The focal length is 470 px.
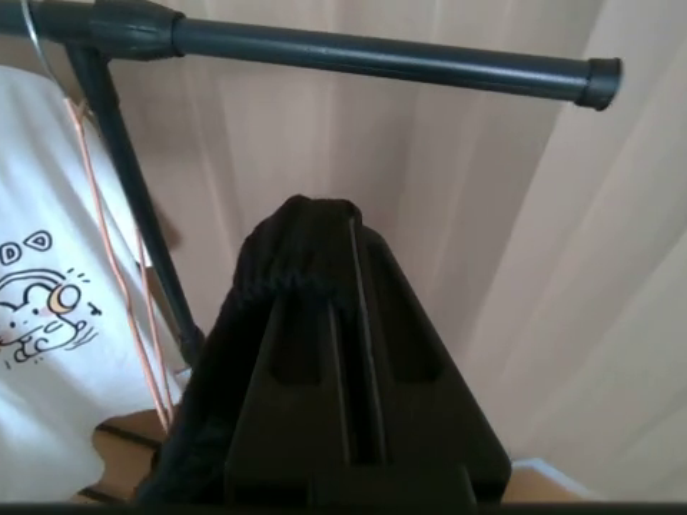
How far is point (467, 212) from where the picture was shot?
0.643 meters

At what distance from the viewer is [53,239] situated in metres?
0.600

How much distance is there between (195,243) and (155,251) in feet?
1.495

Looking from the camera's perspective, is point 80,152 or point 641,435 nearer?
point 80,152

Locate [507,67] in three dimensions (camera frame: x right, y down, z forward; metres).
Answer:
(0.080, -0.093, 0.235)

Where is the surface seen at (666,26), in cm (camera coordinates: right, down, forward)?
(26.9, -19.4, 41.2)

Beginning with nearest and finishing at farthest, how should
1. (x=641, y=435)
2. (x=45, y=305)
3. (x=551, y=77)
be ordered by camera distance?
(x=551, y=77), (x=45, y=305), (x=641, y=435)

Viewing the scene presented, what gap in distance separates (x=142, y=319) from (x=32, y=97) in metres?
0.413

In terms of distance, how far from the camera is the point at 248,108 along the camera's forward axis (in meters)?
0.584

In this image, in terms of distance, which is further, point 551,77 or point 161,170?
point 161,170

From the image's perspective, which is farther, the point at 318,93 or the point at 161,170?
the point at 161,170

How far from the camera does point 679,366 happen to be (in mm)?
770

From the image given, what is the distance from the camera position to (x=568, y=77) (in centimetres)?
23.1

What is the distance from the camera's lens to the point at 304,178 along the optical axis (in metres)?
0.666

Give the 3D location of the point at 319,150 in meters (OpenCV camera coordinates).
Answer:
(-0.032, -0.142, 0.620)

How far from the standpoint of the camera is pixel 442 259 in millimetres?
731

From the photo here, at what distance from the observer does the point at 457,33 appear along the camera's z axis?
459 millimetres

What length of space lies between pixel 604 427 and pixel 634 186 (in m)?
0.638

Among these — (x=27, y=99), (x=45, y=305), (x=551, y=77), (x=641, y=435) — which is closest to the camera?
(x=551, y=77)

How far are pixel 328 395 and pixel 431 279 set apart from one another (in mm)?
711

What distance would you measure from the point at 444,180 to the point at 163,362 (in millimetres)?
625

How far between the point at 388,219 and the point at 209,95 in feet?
0.980

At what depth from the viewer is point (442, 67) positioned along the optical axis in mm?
241
